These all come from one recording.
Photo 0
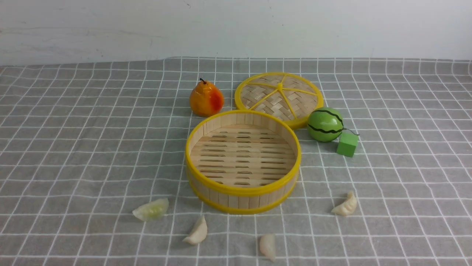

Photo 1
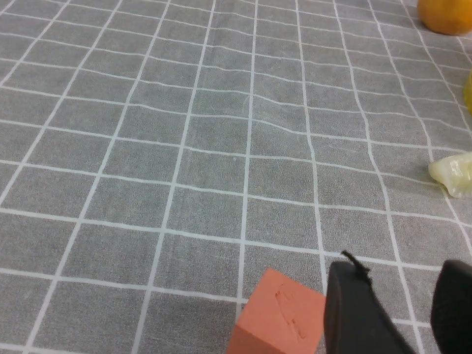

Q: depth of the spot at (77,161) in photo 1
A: The depth is 28.6 cm.
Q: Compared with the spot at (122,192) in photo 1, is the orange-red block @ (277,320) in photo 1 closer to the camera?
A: yes
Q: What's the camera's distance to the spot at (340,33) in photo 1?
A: Estimated at 49.7 cm.
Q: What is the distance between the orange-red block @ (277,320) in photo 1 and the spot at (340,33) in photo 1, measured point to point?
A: The distance is about 39.2 cm.
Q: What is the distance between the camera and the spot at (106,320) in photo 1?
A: About 20.9 cm from the camera.
